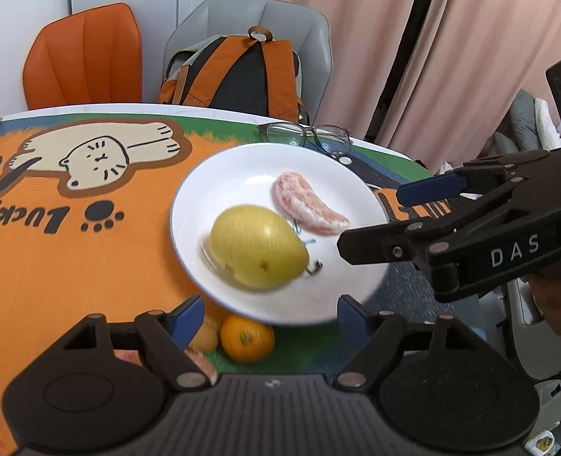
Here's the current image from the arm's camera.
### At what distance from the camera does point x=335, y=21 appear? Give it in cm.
About 105.3 centimetres from the camera.

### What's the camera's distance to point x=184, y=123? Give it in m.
0.378 metres from the camera.

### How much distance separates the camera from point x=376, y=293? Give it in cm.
Depth: 25.7 centimetres.

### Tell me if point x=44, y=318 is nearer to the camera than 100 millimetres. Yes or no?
no

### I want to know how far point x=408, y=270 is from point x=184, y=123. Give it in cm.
Close to 36.6 centimetres.

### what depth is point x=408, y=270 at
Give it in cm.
The camera is 28.1 centimetres from point x=408, y=270.

